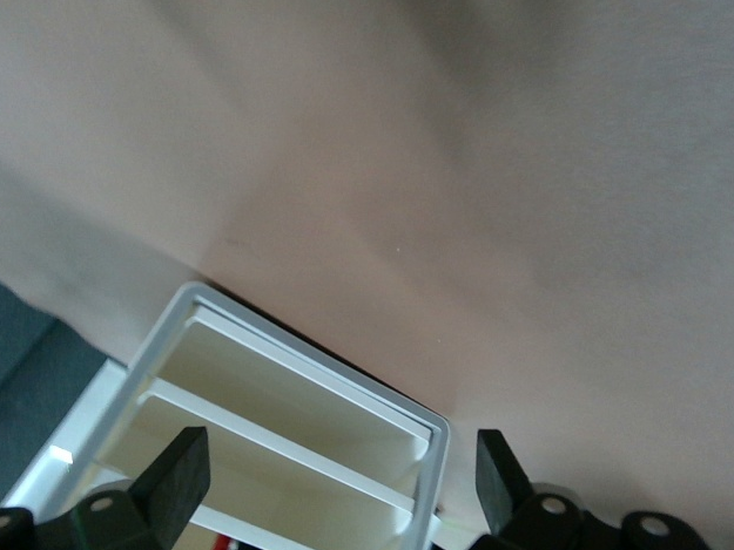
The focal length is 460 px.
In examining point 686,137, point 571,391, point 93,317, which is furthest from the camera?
point 93,317

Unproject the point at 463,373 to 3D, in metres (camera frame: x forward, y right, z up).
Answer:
(0.357, 0.076, -0.078)

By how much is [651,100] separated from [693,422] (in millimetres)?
246

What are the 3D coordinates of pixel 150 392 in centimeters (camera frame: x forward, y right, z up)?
(32.8, -15.6, -8.5)

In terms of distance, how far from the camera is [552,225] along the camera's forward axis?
0.671 ft

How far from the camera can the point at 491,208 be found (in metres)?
0.209

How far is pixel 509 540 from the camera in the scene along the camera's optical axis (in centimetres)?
8.8

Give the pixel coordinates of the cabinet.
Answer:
[310,430]

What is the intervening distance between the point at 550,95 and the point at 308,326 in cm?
27.6

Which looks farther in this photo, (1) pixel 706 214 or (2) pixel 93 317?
(2) pixel 93 317

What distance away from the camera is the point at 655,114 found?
150mm

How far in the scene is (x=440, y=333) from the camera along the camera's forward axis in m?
0.318

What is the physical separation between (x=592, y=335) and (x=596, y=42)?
0.560 feet

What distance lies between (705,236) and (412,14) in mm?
144

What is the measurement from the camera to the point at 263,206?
0.270 meters

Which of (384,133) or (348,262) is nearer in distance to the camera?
(384,133)

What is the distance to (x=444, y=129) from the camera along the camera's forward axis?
0.185 metres

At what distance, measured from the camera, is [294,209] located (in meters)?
0.261
